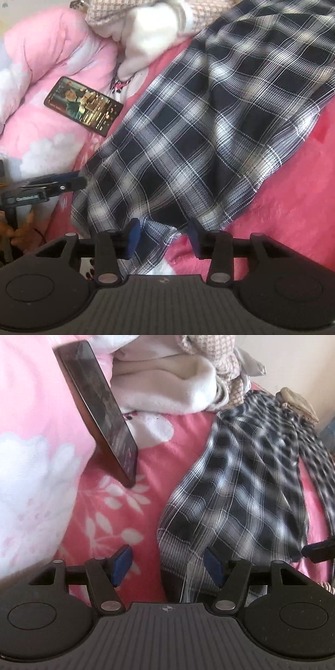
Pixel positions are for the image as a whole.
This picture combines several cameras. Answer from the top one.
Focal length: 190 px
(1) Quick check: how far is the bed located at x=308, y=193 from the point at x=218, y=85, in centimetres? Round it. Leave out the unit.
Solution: 15
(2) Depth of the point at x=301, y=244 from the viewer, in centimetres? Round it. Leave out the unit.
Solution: 12
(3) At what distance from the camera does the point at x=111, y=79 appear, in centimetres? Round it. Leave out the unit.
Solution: 43
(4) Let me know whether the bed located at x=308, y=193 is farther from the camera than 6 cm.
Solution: yep
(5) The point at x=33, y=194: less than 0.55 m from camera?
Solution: yep
